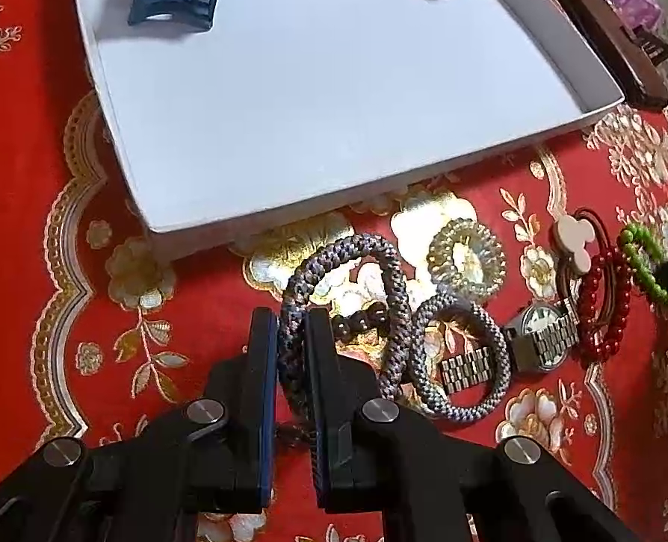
- Of pixel column 138, row 420 and pixel column 444, row 295, which lies nearer to the camera?
Options: pixel column 444, row 295 | pixel column 138, row 420
- pixel column 138, row 420
- Of pixel column 662, row 128 and pixel column 261, row 282, is the latter farther from the camera?
Options: Yes | No
- No
- What is the depth value of pixel column 486, row 172?
Options: 24.6 centimeters | 111.2 centimeters | 52.3 centimeters | 11.5 centimeters
- 24.6 centimeters
- How much distance separates the camera from pixel column 304, row 183?
Options: 9.2 centimeters | 4.2 centimeters | 20.2 centimeters
- 20.2 centimeters
- How much distance separates the camera from pixel column 149, row 202?
Options: 54.2 centimeters | 95.0 centimeters | 17.6 centimeters | 30.9 centimeters
- 17.6 centimeters
- How far is it from pixel column 304, row 183 over to pixel column 662, row 128?
Options: 39.6 centimeters | 57.4 centimeters | 83.4 centimeters
- 39.6 centimeters
